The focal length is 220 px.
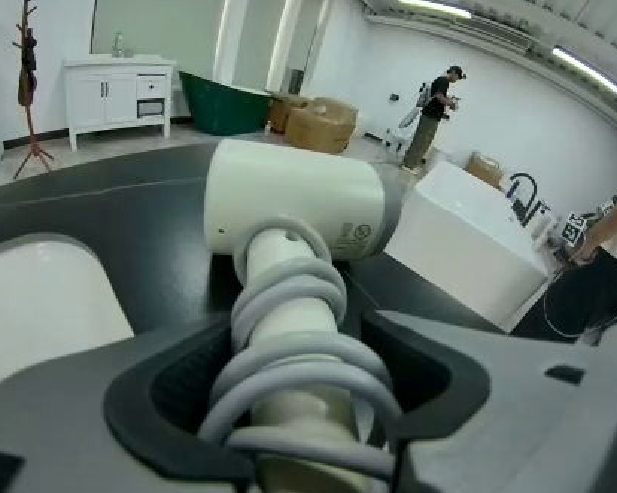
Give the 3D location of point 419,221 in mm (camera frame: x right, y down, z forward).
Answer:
(543, -112, 1031)

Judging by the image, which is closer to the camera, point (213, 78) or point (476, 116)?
point (213, 78)

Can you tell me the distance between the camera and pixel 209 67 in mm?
2177

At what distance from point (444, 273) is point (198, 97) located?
2720mm

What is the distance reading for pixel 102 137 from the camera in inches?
62.33

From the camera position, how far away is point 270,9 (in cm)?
206.9

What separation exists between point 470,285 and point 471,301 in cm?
10.7

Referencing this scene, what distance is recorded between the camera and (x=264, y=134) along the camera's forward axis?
2685 mm

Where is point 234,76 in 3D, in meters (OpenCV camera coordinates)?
(-1.050, -2.375, 2.506)

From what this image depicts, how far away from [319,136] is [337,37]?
8.869ft

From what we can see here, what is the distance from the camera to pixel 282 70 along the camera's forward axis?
9.514ft

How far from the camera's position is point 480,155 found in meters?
3.27

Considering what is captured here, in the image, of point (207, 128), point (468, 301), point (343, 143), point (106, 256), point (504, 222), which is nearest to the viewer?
point (106, 256)

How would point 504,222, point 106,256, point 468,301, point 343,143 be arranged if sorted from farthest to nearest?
point 343,143 → point 504,222 → point 468,301 → point 106,256

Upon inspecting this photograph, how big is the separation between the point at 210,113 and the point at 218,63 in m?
0.88

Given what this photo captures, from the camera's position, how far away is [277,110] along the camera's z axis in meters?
2.71

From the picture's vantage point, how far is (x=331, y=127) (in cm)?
245.4

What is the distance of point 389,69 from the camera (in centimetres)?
362.8

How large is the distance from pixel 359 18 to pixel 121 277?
5612 millimetres

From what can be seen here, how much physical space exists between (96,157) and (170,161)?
2079 mm

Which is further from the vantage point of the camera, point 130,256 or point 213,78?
point 213,78

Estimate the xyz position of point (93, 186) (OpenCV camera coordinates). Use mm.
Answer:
(-219, -52, 167)

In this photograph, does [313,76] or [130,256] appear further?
[313,76]
